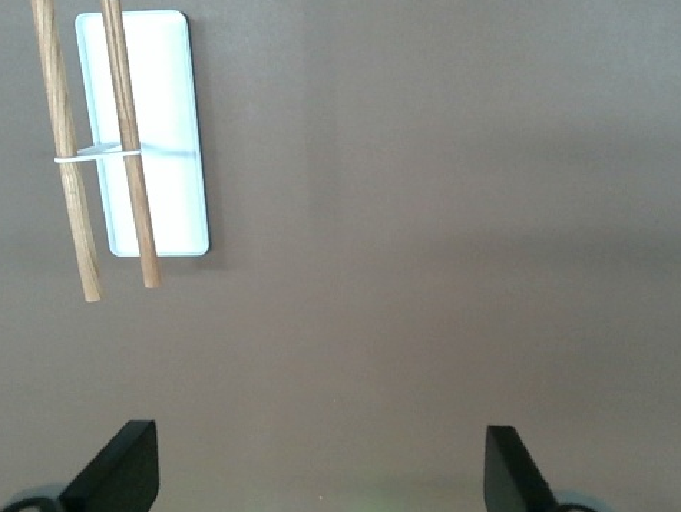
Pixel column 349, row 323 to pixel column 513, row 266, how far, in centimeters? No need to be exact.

18

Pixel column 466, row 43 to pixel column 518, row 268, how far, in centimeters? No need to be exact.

23

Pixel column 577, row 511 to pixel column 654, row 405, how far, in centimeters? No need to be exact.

59

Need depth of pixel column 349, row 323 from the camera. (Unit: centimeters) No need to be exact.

61

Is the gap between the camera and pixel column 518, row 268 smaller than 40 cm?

no

